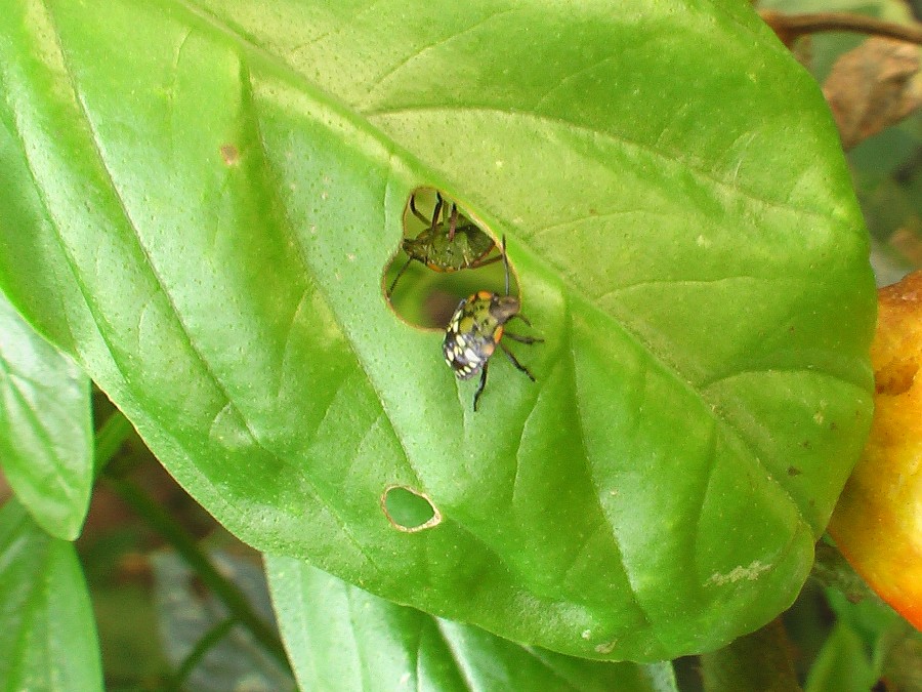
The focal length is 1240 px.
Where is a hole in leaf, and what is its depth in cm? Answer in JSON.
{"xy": [441, 260], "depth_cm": 10.3}
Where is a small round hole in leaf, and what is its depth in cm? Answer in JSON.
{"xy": [409, 509], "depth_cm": 8.7}
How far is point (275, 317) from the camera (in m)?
0.08
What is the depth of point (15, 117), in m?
0.08
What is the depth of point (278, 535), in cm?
9.1
